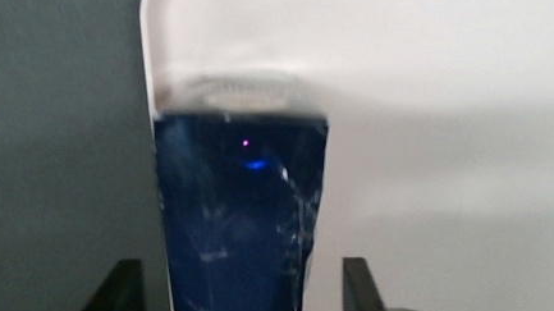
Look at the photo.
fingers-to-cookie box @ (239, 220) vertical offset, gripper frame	Up: 0.9 inches.
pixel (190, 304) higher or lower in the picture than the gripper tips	Lower.
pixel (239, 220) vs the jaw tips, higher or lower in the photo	Higher.
